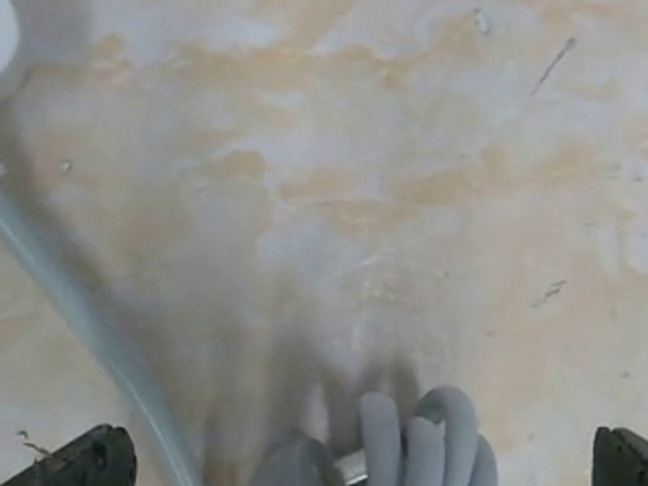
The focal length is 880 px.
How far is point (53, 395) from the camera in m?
0.188

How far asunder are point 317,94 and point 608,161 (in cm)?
7.9

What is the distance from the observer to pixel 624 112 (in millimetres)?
228

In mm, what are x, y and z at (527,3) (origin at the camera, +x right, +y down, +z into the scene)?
(50, -58, 218)

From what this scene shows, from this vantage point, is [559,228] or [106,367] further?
[559,228]

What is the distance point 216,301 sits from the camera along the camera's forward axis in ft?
0.649

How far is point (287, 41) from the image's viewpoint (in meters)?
0.201

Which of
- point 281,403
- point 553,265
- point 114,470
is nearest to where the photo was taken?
point 114,470

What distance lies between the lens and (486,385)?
0.219m

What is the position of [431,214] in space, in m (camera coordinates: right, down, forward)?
(0.026, -0.006, 0.213)

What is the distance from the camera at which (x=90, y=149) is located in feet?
0.619

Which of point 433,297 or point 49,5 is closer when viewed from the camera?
point 49,5

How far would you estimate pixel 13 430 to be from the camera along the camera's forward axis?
186 millimetres

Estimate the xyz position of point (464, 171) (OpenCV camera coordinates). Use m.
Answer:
(0.034, -0.017, 0.215)

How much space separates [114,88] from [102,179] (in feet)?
0.063

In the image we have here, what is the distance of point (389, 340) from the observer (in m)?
0.211

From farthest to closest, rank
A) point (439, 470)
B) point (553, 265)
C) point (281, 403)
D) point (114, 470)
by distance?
point (553, 265) → point (281, 403) → point (439, 470) → point (114, 470)

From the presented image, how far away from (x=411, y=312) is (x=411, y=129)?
1.71 inches

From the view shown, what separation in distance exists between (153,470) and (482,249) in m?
0.095

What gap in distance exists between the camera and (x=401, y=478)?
177 mm

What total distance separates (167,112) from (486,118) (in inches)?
3.01

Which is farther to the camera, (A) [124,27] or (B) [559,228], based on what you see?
(B) [559,228]

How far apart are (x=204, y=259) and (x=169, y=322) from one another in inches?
0.62
